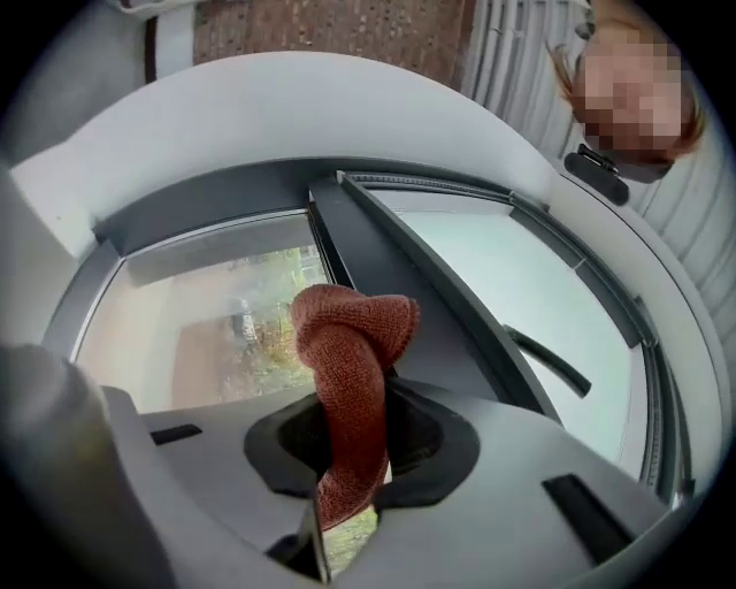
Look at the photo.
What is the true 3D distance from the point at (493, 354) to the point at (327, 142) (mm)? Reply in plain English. roughly 513 mm
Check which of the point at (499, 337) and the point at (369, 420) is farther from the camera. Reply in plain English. The point at (499, 337) is further.
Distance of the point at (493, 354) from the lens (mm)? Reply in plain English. Roughly 108 mm from the viewpoint.
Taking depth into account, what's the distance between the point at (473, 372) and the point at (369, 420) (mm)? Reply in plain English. Best guess: 86 mm.
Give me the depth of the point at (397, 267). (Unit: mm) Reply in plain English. Around 178 mm.
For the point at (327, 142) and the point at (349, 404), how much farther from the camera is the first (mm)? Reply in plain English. By about 277 mm.
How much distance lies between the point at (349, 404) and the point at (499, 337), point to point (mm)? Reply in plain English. Around 111 mm.
